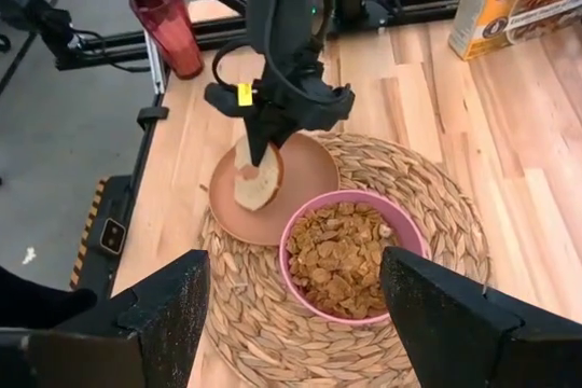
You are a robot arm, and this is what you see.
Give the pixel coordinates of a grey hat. No grey hat in this image
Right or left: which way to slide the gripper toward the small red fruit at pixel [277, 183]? Small red fruit not visible
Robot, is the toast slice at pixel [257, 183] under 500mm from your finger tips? Yes
